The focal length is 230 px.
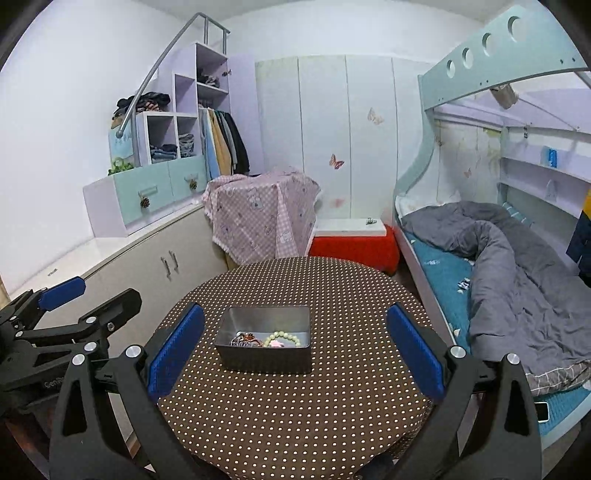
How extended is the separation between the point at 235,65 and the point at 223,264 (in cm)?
162.7

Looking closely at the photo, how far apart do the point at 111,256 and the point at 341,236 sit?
1.44 meters

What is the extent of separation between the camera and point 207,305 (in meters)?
0.48

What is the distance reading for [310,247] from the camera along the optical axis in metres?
1.70

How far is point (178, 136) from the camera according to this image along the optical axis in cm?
110.5

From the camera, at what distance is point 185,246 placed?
109.6 cm

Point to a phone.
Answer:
(543, 412)

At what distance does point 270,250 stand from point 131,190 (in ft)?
2.71

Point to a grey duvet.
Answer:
(517,277)

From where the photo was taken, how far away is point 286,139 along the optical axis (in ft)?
5.71

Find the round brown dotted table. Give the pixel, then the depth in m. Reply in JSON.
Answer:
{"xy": [332, 406], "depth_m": 0.248}

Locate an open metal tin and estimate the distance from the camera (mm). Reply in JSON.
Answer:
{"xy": [266, 360], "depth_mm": 293}

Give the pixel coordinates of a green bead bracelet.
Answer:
(287, 337)

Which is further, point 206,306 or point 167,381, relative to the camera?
point 206,306

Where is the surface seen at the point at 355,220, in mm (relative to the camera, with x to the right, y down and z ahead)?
(508, -168, 1831)

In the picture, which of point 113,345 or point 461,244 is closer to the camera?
point 113,345

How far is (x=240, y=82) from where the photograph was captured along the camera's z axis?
1.51 m

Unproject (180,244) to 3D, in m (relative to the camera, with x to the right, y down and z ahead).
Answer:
(-0.575, 0.018, 1.055)

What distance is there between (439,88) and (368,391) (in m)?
1.66

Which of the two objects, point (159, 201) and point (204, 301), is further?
point (159, 201)

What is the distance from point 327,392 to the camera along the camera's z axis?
0.894 ft

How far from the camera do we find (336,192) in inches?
72.74
